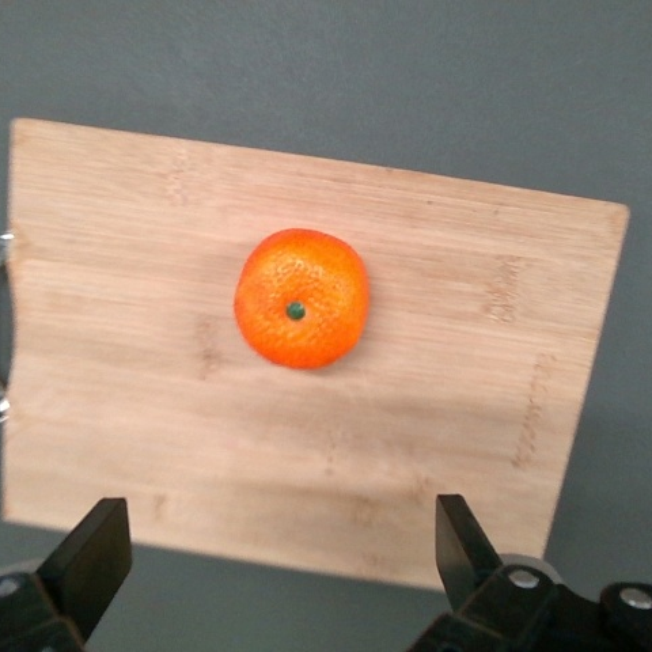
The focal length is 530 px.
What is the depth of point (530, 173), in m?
0.285
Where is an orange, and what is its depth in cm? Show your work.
Position in the image: (303, 281)
Opposite edges: (286, 364), (319, 232)
Apparent span = sqrt((319 - 286)^2 + (364 - 232)^2) = 136 px
Actual span ≈ 6.3 cm
Depth = focal length * actual span / apparent span = 530 * 6.3 / 136 = 24.6 cm
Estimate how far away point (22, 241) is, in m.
0.291
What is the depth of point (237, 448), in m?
0.308
